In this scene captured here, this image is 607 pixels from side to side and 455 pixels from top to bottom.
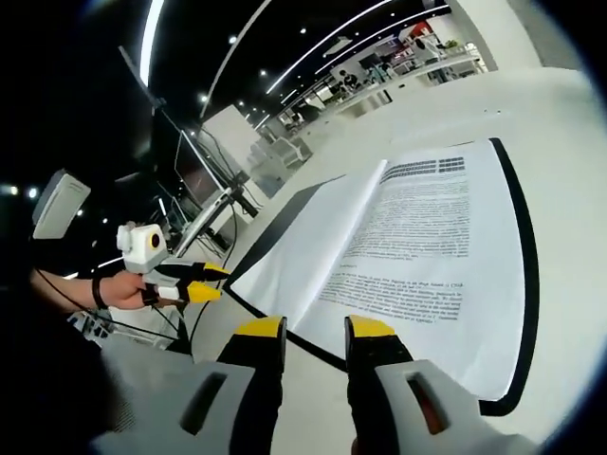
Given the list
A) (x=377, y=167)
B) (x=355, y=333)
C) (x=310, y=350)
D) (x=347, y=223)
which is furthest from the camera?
(x=377, y=167)

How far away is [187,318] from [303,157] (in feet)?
10.205

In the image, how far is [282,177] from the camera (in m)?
3.752

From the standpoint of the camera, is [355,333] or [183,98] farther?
[183,98]

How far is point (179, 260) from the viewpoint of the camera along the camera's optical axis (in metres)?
0.298

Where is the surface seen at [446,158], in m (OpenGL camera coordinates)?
(0.185, 0.100, -0.215)

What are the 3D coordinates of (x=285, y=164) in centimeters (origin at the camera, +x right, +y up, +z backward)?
(-44.7, 121.3, -344.4)

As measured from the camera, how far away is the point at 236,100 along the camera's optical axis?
396.8 cm

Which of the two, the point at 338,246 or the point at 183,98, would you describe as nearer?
the point at 338,246

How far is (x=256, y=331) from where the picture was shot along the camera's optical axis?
3.37 inches

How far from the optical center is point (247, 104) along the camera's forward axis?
4.086m

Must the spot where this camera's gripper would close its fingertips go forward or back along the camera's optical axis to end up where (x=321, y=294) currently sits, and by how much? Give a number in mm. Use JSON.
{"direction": "forward", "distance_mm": 68}

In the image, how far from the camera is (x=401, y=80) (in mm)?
1594

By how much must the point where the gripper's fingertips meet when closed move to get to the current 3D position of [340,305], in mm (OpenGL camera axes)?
(22, -3, -42)

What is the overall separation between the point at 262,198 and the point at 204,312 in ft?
5.932

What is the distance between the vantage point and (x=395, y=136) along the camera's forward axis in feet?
1.345

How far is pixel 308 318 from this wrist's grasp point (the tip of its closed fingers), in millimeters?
58

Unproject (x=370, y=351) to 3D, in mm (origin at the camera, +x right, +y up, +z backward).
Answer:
(25, -51, -72)

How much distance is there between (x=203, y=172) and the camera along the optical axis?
21.29 inches

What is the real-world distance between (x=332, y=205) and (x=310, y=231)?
61 mm

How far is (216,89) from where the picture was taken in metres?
3.196

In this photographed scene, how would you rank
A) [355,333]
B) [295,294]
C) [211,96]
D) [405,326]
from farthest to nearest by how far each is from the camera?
[211,96], [295,294], [405,326], [355,333]

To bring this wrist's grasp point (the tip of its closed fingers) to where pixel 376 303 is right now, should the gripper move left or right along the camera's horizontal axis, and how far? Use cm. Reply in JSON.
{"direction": "right", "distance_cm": 4.7}

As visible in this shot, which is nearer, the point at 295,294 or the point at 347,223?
the point at 295,294

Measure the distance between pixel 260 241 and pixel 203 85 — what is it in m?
4.103

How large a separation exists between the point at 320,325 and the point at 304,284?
0.064 m

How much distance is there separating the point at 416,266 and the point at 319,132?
280.4 centimetres
